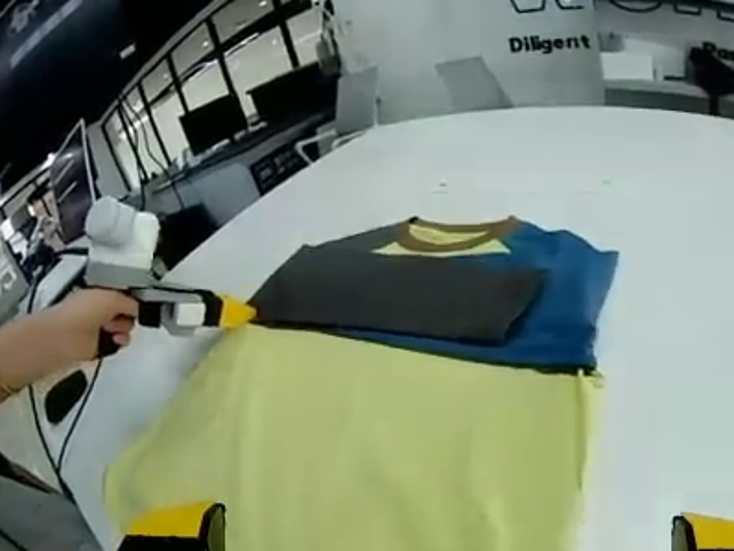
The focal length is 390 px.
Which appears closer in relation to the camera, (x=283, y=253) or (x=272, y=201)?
(x=283, y=253)

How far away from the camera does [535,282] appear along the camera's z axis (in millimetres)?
290

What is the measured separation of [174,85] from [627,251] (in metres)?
5.572

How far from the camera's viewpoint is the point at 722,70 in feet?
3.766

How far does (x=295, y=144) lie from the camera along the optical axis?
2401mm

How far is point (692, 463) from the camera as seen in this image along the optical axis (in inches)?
5.13

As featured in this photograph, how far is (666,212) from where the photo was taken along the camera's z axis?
329mm

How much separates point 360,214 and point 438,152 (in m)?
0.272

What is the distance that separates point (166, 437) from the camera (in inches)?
11.66

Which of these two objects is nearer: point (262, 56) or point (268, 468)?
point (268, 468)

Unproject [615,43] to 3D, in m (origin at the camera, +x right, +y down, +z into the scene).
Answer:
(1.237, -1.361, 1.536)

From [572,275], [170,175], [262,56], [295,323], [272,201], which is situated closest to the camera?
[572,275]

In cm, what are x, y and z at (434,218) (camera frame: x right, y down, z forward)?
(8.0, -7.0, 46.5)

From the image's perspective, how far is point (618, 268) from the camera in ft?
0.921

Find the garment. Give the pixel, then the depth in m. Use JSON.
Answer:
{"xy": [382, 468], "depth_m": 0.205}

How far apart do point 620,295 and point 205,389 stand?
0.369 m

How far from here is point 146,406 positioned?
0.349 m

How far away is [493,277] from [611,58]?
6.241 feet
